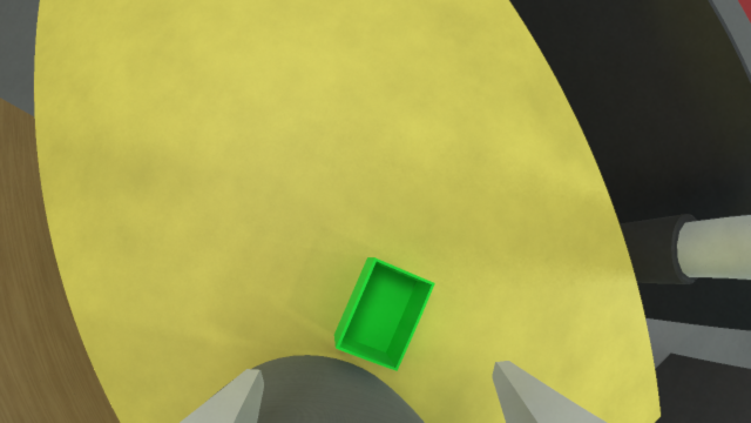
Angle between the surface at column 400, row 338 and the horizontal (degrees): 90 degrees
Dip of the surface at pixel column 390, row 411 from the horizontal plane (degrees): 88 degrees
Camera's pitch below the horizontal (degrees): 79 degrees
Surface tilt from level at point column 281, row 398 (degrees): 89 degrees
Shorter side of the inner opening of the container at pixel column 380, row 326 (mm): 44 mm
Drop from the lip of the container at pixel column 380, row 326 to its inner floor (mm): 43 mm
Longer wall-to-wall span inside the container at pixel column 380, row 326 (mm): 66 mm
